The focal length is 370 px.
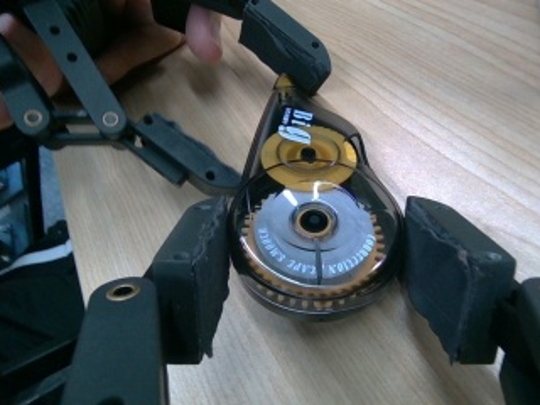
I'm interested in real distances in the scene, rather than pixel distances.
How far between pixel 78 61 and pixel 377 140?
0.342 feet

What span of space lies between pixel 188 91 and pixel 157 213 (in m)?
0.07

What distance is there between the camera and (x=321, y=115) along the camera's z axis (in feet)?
0.38

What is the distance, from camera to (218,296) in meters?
0.08

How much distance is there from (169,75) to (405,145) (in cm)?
14.0

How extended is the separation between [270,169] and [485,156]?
0.232 ft

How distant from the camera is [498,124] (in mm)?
118

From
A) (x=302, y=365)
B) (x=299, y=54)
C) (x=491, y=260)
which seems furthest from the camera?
(x=299, y=54)

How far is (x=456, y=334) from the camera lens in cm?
6.7

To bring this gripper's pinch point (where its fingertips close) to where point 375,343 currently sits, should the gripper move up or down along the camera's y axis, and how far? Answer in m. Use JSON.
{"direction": "down", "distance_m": 0.031}

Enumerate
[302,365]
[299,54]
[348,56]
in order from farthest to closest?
[348,56] > [299,54] > [302,365]

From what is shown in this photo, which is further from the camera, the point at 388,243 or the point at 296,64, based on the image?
the point at 296,64

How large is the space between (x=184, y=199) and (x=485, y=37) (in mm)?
135

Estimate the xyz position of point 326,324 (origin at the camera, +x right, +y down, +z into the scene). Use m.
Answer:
(0.017, 0.036, 0.108)

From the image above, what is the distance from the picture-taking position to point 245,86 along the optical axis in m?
0.18

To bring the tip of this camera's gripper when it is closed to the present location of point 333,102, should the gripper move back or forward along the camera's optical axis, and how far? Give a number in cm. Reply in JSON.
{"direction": "forward", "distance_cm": 3.9}

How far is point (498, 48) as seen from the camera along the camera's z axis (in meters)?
0.13

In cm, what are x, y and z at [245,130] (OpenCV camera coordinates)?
(-1.1, -3.1, 16.2)

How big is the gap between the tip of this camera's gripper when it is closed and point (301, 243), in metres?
0.03

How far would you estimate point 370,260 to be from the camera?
0.08 meters

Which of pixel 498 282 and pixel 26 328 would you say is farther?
pixel 26 328

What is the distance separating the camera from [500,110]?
0.394 ft

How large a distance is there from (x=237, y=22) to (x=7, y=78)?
0.418 feet

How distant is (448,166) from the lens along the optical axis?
11.8 centimetres

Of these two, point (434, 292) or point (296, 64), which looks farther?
point (296, 64)

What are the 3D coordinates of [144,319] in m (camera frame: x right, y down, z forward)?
(-0.020, 0.018, 0.058)

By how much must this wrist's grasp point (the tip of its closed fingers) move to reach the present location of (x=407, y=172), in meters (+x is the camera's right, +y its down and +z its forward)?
(0.033, -0.019, 0.010)
